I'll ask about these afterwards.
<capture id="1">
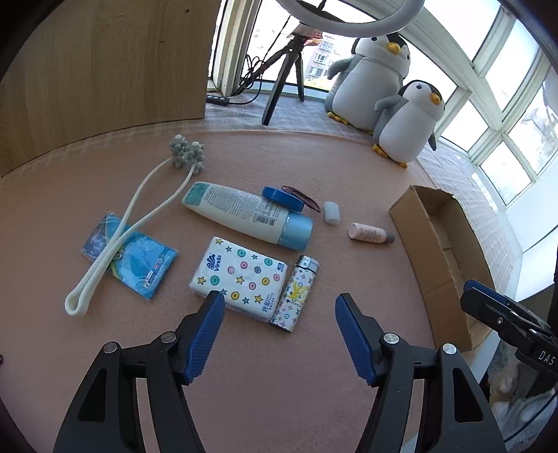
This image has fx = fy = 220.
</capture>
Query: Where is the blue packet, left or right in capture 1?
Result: left
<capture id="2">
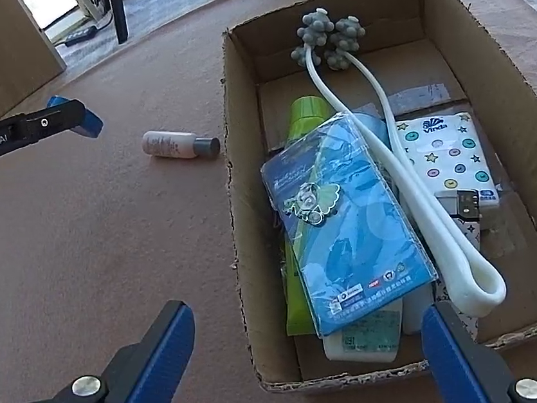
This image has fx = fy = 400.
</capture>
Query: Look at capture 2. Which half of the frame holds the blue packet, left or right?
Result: right
